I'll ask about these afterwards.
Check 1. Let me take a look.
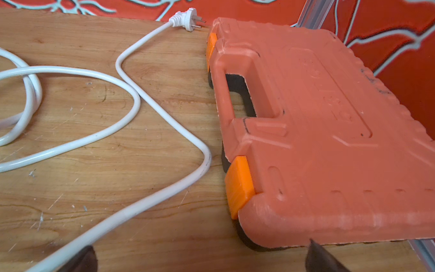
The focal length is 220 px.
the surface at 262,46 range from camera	26.6 cm
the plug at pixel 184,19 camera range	36.3 cm
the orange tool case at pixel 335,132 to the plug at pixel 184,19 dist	29.5 cm
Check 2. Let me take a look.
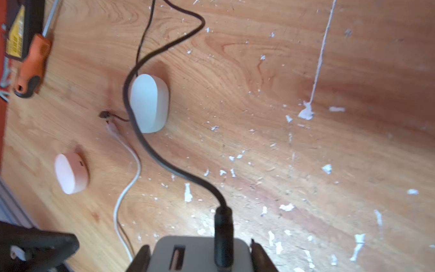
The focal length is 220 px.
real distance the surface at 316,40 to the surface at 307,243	15.3 cm
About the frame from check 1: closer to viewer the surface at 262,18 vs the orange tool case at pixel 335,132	the orange tool case at pixel 335,132
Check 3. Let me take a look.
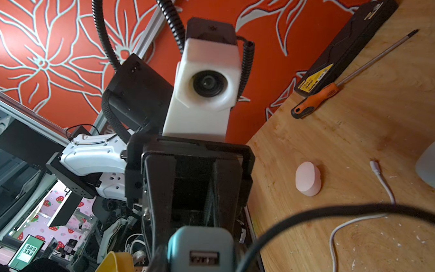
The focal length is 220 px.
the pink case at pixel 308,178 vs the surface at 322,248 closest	the surface at 322,248
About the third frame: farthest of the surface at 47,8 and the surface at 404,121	the surface at 47,8
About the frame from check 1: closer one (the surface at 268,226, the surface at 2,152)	the surface at 268,226
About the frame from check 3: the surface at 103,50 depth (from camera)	60.1 cm
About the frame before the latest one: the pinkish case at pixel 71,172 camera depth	29.4 cm
